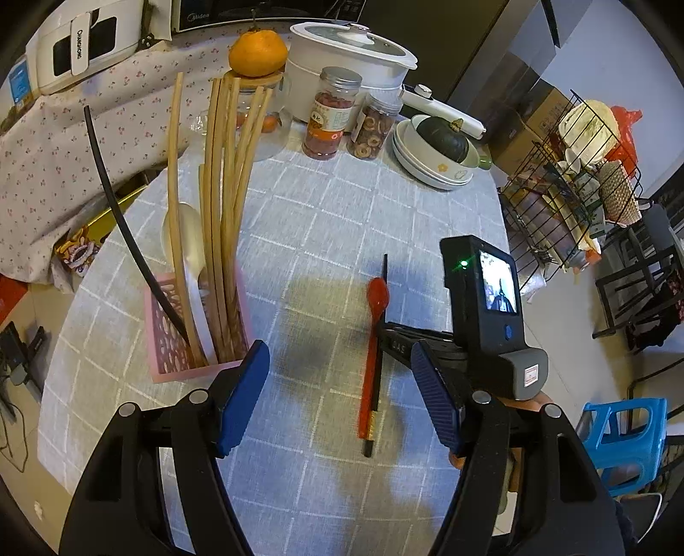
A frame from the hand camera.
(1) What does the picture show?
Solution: A gripper is held over a table with a checked cloth, where a pink basket of chopsticks, a red spoon, jars, bowls and a white pot are set out, and a second handheld device with a screen is on the right.
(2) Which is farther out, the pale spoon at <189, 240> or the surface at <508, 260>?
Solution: the surface at <508, 260>
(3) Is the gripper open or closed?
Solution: The gripper is open.
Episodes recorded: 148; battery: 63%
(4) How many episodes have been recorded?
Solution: 148 episodes
